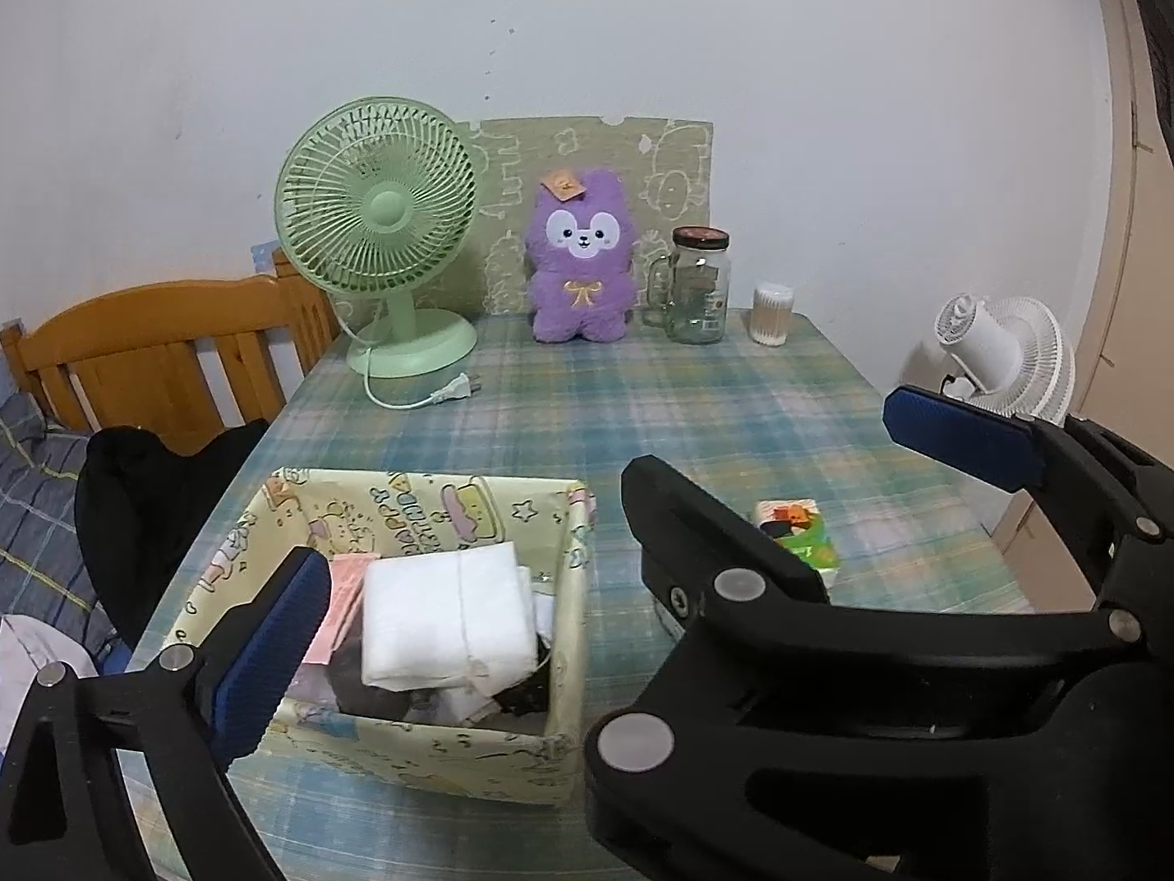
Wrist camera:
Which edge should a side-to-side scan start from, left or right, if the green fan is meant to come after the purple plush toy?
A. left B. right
B
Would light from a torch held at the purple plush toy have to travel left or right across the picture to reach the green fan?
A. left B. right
A
